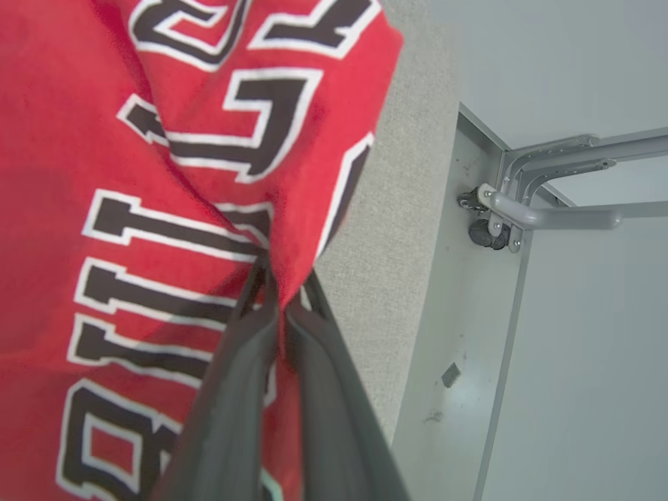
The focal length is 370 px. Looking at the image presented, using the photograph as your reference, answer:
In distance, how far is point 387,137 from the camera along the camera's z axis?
24.8 centimetres

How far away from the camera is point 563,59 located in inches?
23.48

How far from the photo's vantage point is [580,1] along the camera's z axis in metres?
0.56

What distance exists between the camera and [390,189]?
252 mm

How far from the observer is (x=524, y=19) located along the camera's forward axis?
0.59 meters

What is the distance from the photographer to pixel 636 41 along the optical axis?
534mm

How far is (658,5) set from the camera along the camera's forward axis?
1.651 feet

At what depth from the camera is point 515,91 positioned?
68.4cm

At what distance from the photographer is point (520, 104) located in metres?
0.70
